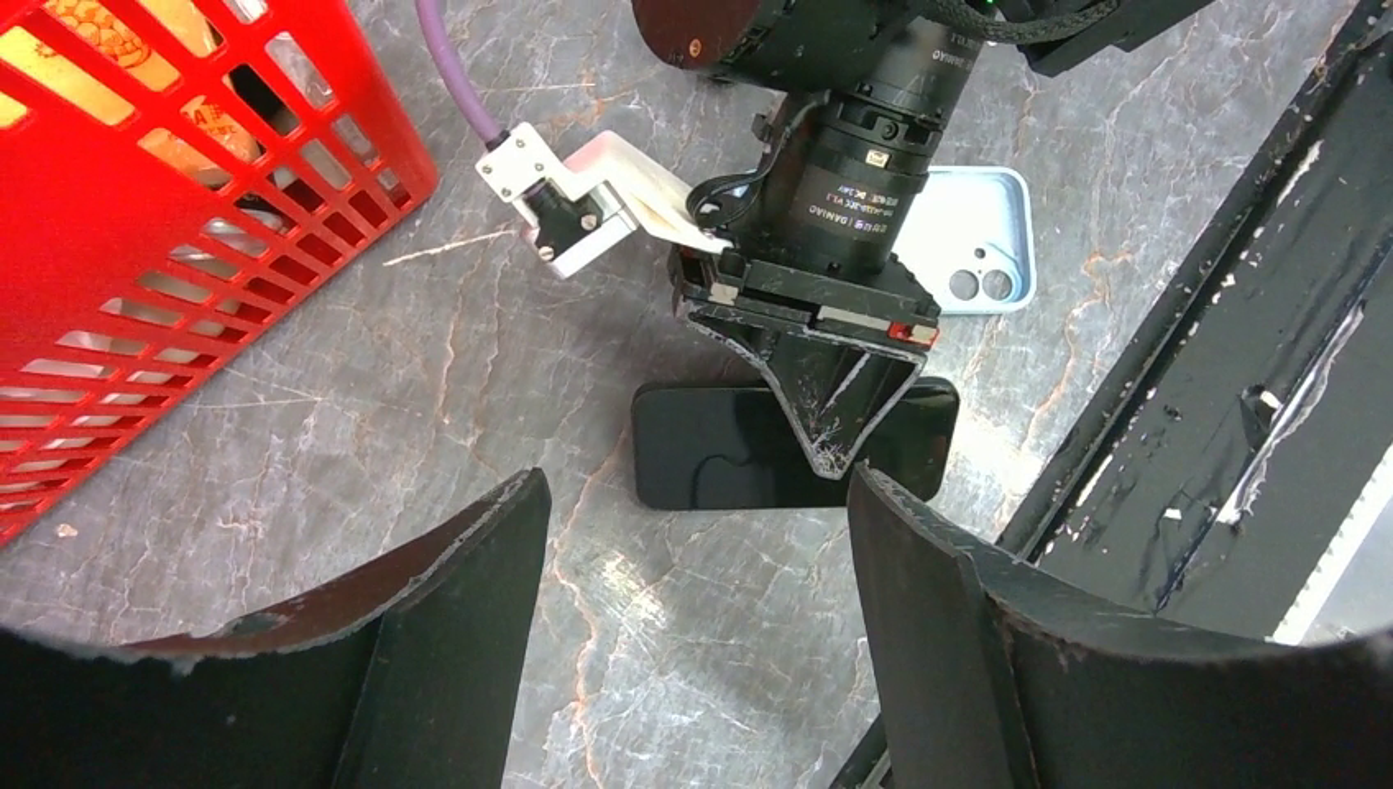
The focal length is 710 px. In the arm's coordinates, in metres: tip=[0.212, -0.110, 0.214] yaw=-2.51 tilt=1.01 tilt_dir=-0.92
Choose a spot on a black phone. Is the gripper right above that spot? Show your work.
Black phone: pixel (718, 452)
Going straight down, the gripper lands at: (711, 486)
Error right in the picture ≈ 0.004 m
Error up in the picture ≈ 0.016 m
Picture right, in the arm's axes = (cos(yaw), sin(yaw)) = (cos(-2.51), sin(-2.51)) = (-0.807, -0.590)
Picture up, in the arm's axes = (-sin(yaw), cos(yaw)) = (0.590, -0.807)
Move = error right × picture right + error up × picture up = 0.004 × (-0.807, -0.590) + 0.016 × (0.590, -0.807) = (0.006, -0.015) m
Target = tip + move = (0.212, -0.110) + (0.006, -0.015) = (0.218, -0.125) m
Length of the move = √(0.006² + (-0.015)²) = 0.016 m
Lined up (within 0.02 m)? 0.016 < 0.02, so yes
